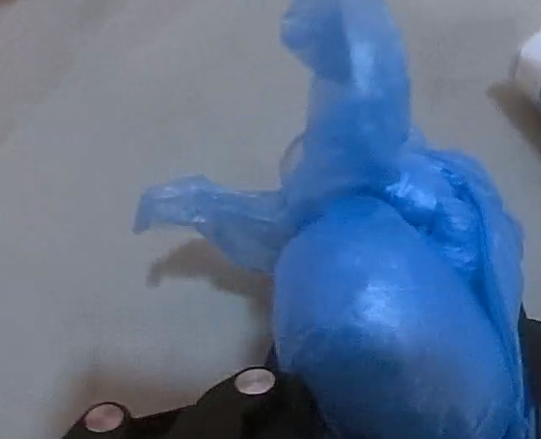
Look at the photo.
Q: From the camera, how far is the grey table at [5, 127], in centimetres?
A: 21.3 centimetres.
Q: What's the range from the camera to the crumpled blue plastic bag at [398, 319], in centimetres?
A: 6.8 centimetres from the camera.
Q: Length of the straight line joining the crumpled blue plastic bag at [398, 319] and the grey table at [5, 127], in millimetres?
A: approx 210 millimetres
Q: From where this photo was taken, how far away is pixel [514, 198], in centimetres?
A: Somewhere near 16.3 centimetres.
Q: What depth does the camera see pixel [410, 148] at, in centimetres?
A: The camera is 9.2 centimetres from pixel [410, 148].
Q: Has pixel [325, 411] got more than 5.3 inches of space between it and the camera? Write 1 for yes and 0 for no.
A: 0
